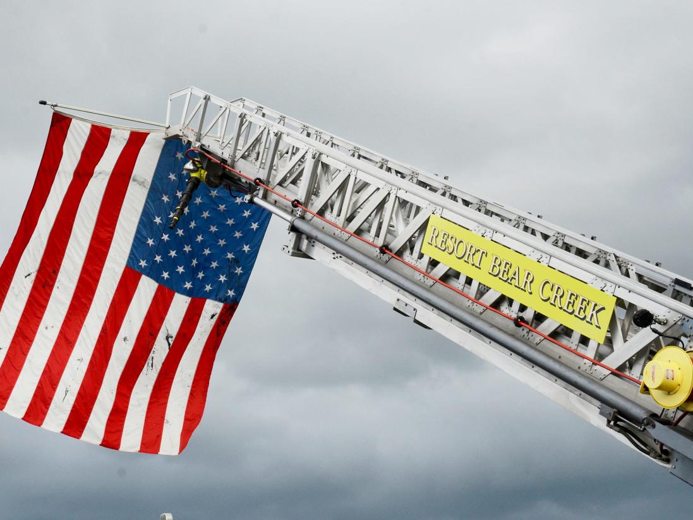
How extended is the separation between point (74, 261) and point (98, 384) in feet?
8.19

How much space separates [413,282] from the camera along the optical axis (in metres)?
9.11

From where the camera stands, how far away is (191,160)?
1324cm

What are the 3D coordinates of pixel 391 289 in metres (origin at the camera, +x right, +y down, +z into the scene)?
(0.60, 0.38, 9.41)

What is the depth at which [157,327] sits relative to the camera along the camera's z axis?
14409 mm

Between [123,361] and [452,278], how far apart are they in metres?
7.95

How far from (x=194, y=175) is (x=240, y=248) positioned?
2.47 meters

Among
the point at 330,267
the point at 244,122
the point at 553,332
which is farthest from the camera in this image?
the point at 244,122

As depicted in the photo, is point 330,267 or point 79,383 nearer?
point 330,267

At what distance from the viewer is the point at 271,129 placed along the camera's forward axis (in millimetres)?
11610

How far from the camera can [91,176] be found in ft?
47.2

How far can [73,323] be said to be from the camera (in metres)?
14.0

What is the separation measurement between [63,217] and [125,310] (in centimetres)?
226

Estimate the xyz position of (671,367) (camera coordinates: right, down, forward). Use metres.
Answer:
(2.81, 0.93, 6.27)

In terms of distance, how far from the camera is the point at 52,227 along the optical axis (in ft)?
46.8

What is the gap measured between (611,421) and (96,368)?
401 inches

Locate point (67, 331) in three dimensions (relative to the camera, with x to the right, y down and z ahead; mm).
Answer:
(-5481, 1404, 14015)

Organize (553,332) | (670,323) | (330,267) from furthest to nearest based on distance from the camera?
(330,267) > (553,332) > (670,323)

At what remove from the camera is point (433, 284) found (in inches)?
355

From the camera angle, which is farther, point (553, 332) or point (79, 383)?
point (79, 383)

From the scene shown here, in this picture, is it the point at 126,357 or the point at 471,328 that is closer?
the point at 471,328

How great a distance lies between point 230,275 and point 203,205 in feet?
5.14

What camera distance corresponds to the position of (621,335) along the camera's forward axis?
714 centimetres
